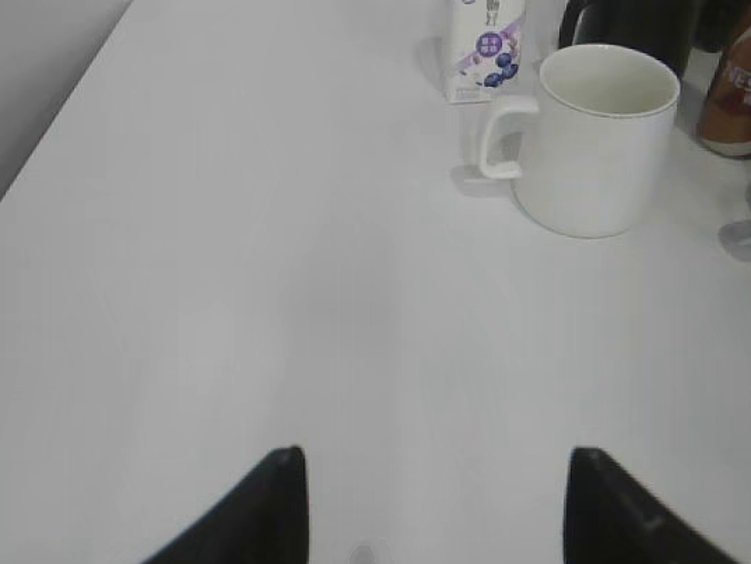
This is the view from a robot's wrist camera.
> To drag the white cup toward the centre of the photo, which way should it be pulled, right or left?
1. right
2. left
2
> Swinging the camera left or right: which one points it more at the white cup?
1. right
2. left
1
